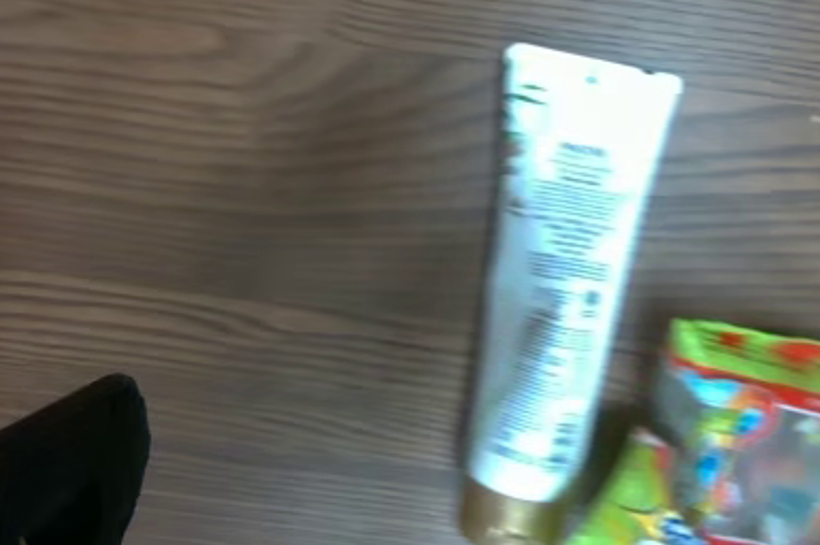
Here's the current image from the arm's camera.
claw tip to the tube at column 586, row 105 distance: 225 millimetres
